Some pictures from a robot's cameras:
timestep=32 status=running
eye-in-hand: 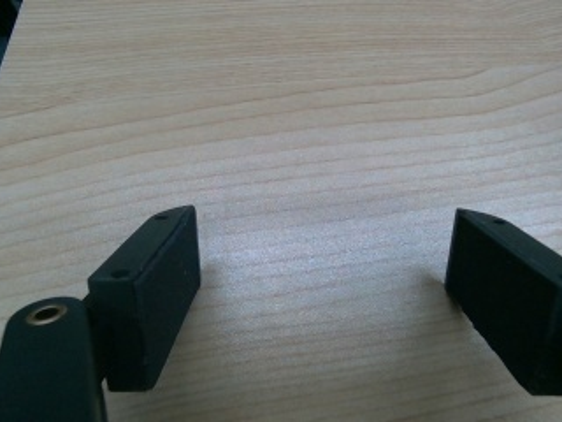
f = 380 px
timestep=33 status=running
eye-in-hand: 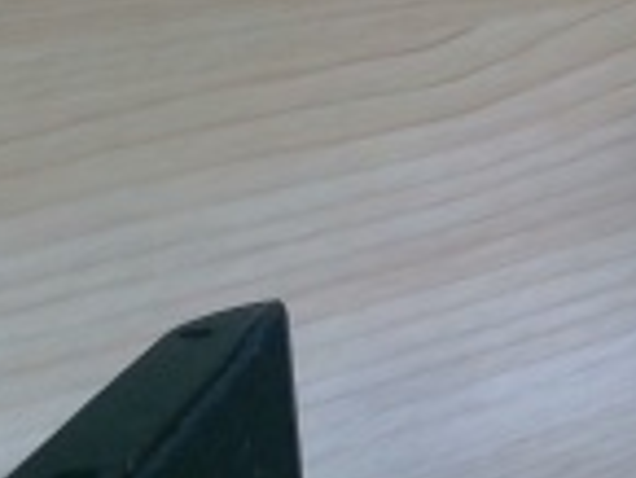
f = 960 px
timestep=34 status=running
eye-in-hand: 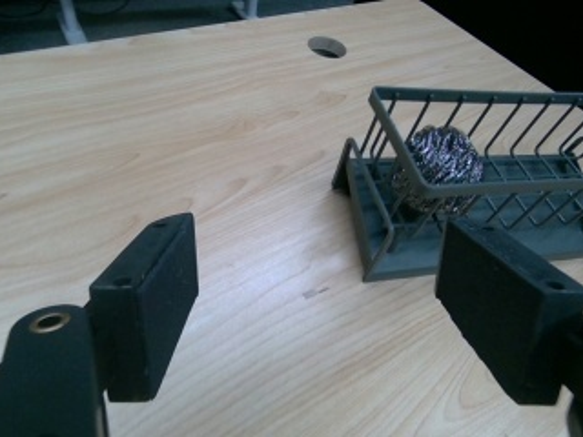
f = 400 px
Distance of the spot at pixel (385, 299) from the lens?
28.8 centimeters
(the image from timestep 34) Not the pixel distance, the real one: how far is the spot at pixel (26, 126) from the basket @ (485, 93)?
36.3 centimeters
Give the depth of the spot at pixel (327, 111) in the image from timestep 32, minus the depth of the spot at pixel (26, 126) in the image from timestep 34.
-18.3 centimeters
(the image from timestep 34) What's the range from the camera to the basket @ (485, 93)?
29.0 centimeters
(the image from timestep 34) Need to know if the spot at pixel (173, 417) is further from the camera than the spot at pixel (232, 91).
no
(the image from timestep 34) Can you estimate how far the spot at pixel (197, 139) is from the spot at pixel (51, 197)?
12.6 centimeters
